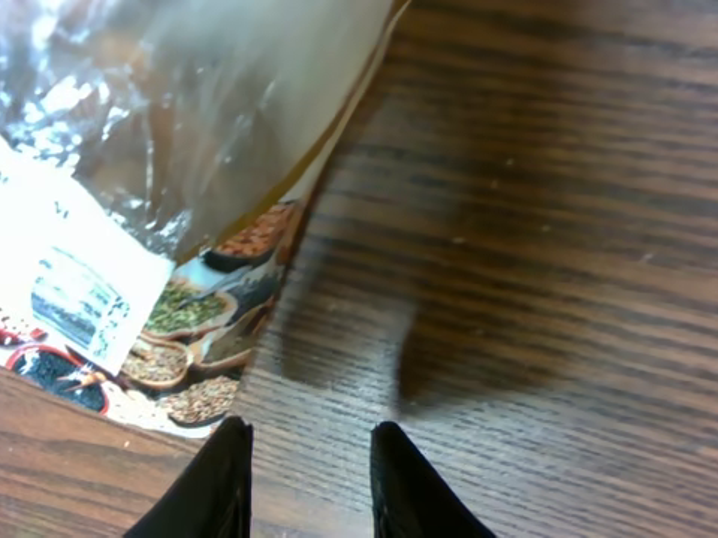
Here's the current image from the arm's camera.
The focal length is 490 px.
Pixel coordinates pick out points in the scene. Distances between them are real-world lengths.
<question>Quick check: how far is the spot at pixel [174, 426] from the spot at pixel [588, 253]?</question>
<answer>~8.7 centimeters</answer>
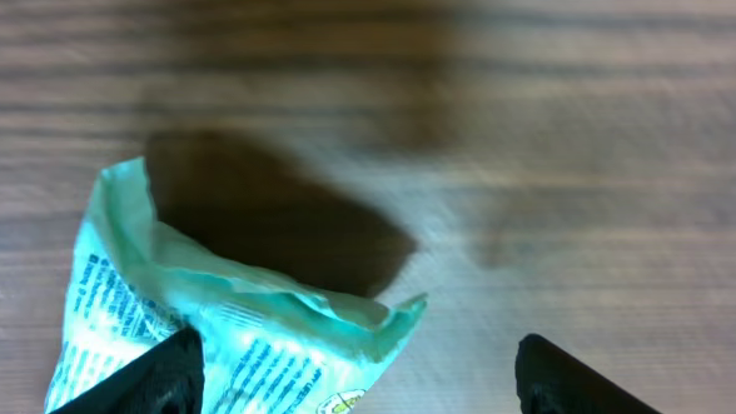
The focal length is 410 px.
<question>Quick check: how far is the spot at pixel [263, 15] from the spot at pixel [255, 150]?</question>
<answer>~3.0 centimeters</answer>
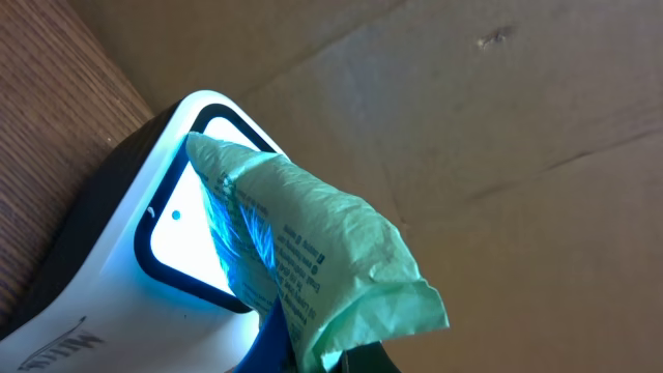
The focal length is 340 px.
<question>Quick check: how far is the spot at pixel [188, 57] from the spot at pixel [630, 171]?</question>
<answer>~31.4 centimeters</answer>
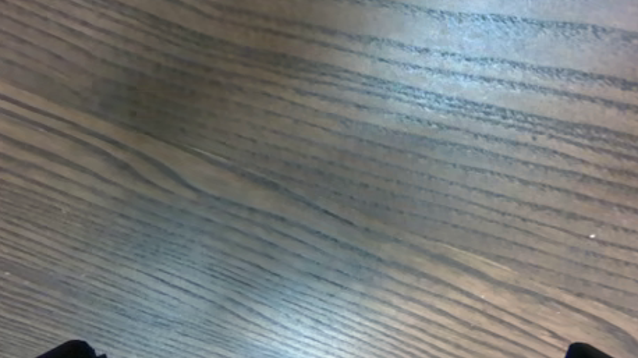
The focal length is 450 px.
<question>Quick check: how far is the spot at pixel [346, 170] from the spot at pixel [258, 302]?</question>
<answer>~6.7 centimeters</answer>
